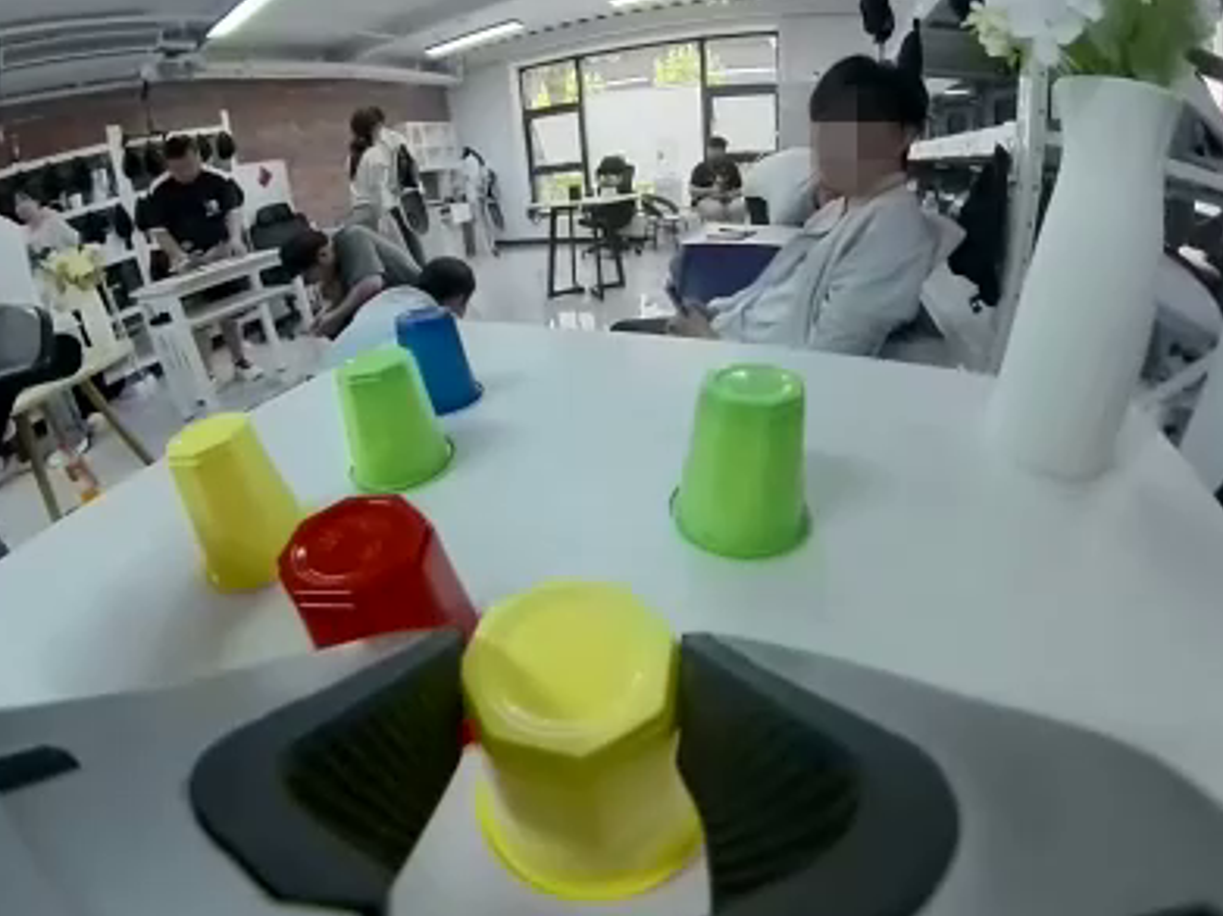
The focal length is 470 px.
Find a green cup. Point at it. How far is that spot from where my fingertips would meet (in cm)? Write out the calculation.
Where the fingertips would meet: at (543, 627), depth ~ 10.7 cm
Green cup: at (739, 504), depth ~ 20.2 cm
Ahead = object depth - fingertip depth = 20.2 - 10.7 = 9.5 cm
Right of the fingertips ~ 8.2 cm
Down from the fingertips ~ -0.9 cm
Total distance = sqrt(ahead**2 + right**2 + down**2) = sqrt(9.5**2 + 8.2**2 + (-0.9)**2) = 12.6 cm
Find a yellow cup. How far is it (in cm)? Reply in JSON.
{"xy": [580, 798], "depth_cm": 8.9}
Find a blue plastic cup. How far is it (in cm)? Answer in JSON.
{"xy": [426, 332], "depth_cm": 35.3}
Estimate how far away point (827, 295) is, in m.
0.744
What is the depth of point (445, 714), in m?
0.097
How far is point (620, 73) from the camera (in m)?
4.790
